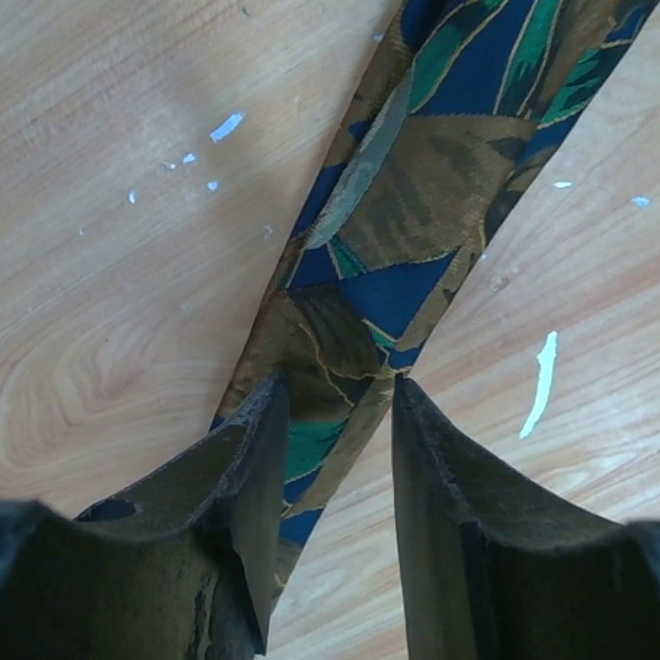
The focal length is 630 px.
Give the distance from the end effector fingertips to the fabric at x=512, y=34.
approximately 8.5 cm
